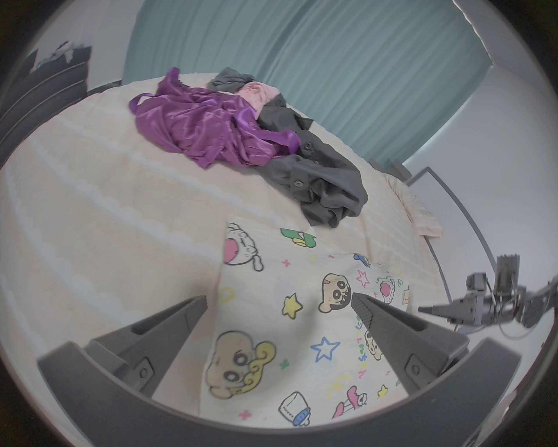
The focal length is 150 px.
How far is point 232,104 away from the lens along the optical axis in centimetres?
22.1

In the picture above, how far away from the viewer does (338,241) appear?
0.26 m

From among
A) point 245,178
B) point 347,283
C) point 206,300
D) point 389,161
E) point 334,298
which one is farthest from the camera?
point 389,161

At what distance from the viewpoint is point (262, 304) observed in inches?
3.70

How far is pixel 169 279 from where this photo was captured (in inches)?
4.00

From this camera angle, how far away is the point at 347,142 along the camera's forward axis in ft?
4.45

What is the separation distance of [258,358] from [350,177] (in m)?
0.21

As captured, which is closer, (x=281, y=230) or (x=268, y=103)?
(x=281, y=230)

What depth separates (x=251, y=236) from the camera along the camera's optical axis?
0.14m

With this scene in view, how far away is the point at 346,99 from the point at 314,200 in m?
1.45

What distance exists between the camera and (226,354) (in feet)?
0.23

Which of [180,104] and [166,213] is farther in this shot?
[180,104]

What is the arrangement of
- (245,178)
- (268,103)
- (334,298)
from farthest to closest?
(268,103) → (245,178) → (334,298)

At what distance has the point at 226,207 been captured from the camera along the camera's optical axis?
17.3 cm

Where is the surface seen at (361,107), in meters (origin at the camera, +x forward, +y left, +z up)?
(1.059, -0.764, 1.073)

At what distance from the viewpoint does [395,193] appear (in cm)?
104.2

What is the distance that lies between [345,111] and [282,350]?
1.64 meters

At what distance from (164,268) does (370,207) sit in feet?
1.78

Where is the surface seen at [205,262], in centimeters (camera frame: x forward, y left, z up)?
(12.6, 6.6, -3.5)

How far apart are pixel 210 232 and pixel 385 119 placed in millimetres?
1805

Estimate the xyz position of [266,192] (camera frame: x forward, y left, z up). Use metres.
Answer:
(0.224, 0.018, 0.047)

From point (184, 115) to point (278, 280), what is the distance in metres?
0.24

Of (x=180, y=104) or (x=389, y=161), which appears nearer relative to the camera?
(x=180, y=104)
